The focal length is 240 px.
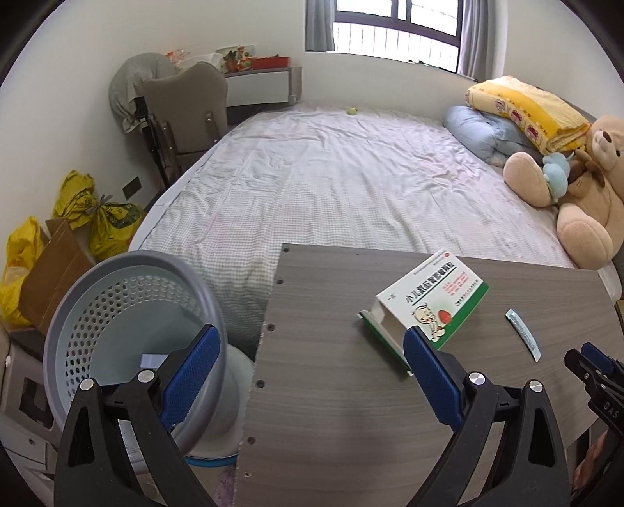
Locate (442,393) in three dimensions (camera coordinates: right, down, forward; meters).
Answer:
(0.047, 0.048, 0.068)

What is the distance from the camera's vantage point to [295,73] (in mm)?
1034

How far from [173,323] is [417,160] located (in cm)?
85.4

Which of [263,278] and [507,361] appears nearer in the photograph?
[507,361]

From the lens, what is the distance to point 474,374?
0.07 metres

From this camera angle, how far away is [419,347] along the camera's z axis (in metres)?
0.09

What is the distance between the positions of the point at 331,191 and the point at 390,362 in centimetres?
44.4

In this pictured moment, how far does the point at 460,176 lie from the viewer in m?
0.69

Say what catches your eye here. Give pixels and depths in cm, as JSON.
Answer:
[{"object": "medicine box", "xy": [431, 298], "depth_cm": 21.3}, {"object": "grey board", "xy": [331, 390], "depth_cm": 18.6}]

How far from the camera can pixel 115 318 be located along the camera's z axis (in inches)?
10.61

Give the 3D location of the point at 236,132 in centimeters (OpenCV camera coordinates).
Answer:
(-33.3, -56.8, 90.9)

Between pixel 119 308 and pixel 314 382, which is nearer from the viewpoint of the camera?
pixel 314 382

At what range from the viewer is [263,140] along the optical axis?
0.81 meters

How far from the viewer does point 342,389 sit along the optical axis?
187 millimetres

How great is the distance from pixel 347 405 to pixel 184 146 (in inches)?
52.31

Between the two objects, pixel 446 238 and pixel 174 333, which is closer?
pixel 174 333

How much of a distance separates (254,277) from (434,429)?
13.48 inches

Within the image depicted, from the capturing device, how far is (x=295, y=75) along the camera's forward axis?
106.0 cm
